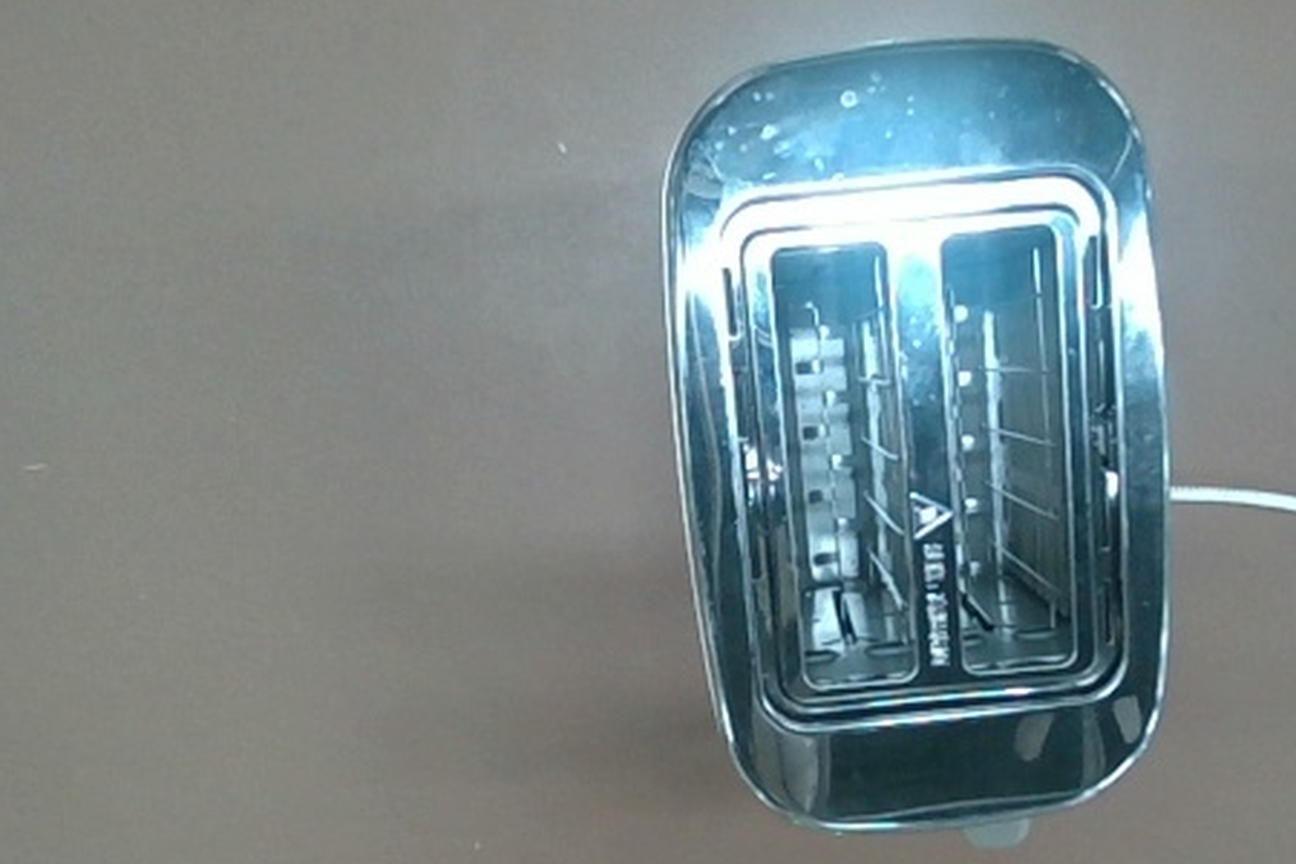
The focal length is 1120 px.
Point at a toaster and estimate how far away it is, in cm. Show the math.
Position in the image: (917, 430)
Opposite edges: (894, 44), (950, 822)
Size in pixels = sqrt((950 - 894)^2 + (822 - 44)^2) = 780 px
Real size: about 24.5 cm
Distance from the camera = focal length * real size / size in pixels = 1120 * 24.5 / 780 = 35.2 cm
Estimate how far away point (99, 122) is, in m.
0.499
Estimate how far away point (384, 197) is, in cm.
50.7
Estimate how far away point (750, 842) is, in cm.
56.5
